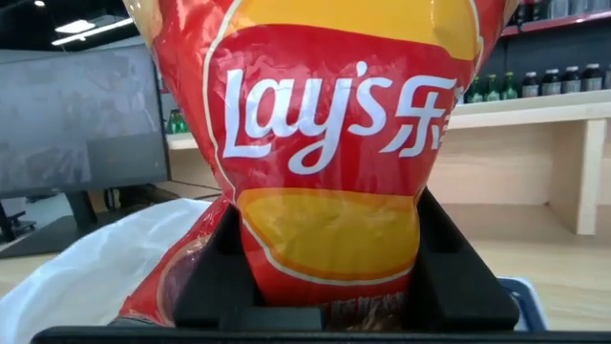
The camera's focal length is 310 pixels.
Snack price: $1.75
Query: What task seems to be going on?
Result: A gripper is holding up a bag of chips above a table.
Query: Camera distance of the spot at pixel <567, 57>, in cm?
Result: 155.7 cm.
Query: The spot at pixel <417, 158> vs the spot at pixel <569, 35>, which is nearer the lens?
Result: The spot at pixel <417, 158>.
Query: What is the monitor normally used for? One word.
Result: Viewing
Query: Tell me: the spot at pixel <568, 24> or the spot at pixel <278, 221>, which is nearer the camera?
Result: The spot at pixel <278, 221>.
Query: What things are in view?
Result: Red and yellow Lay's bag, black gripper, monitor, white plastic bag, bottles, wooden shelf
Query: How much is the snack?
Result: The snack costs $1.75.
